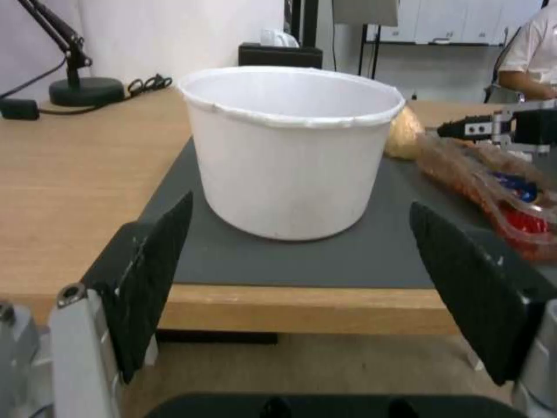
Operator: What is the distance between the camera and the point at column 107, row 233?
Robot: 261 millimetres
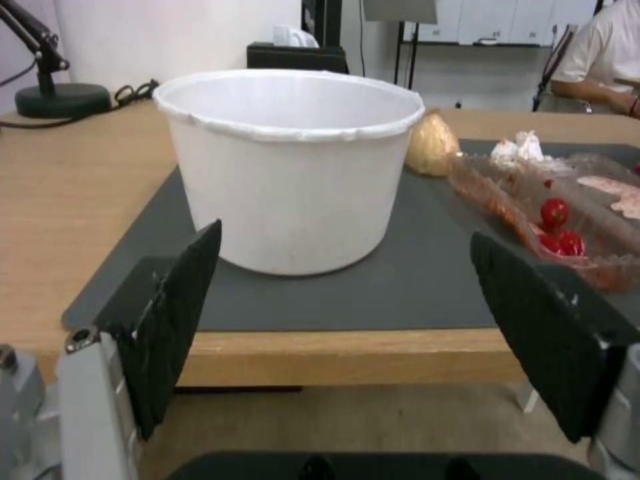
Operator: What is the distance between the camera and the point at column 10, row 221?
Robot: 297 millimetres
